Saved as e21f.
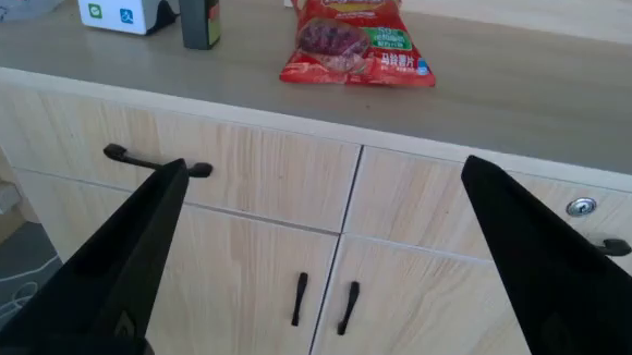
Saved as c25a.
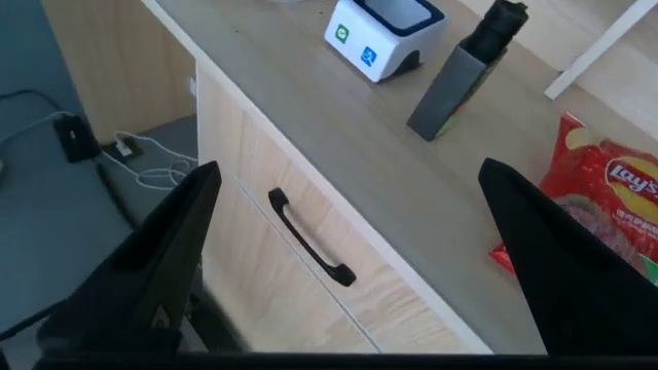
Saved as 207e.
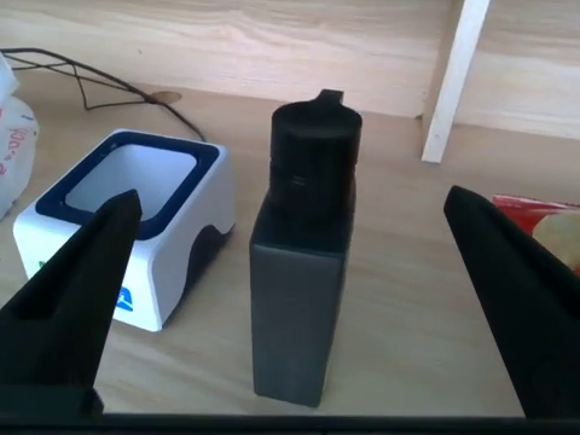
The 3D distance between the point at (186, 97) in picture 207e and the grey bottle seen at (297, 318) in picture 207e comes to 43.4 cm.
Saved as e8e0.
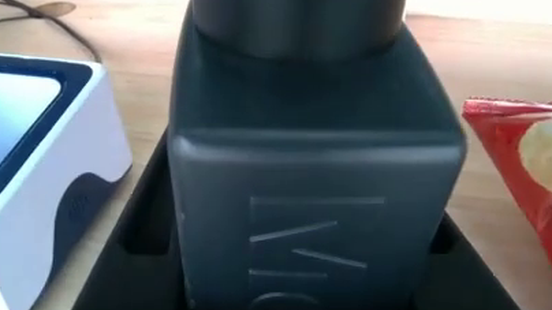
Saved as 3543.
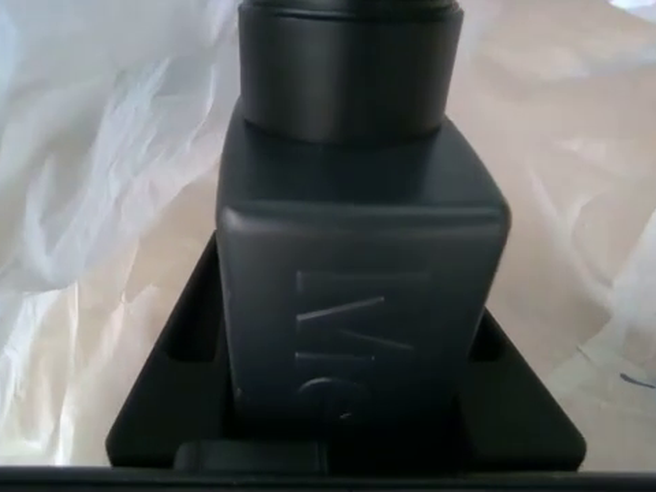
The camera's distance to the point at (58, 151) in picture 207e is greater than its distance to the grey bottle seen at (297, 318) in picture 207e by 24.1 cm.
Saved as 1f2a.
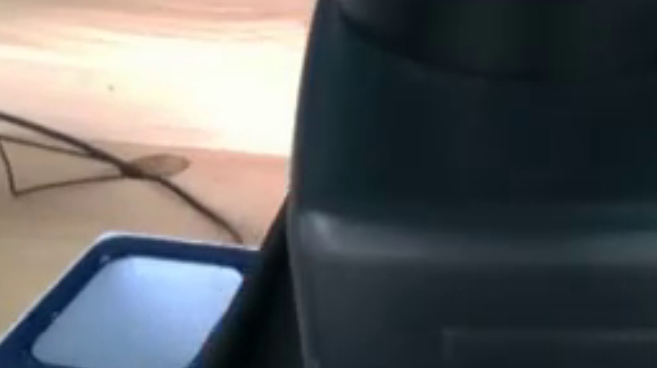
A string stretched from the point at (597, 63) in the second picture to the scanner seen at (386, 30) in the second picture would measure 37.9 cm.
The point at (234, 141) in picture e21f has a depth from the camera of 36.9 cm.
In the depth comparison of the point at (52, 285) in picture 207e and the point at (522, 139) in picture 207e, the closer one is the point at (52, 285) in picture 207e.
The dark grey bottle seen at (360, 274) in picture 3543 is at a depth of 5.6 cm.
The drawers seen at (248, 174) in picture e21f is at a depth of 39.8 cm.
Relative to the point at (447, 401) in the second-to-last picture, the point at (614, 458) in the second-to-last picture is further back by 6.3 cm.
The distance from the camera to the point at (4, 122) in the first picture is 40.1 cm.
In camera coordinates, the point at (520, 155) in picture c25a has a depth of 39.3 cm.
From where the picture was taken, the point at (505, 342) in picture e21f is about 59.4 cm away.
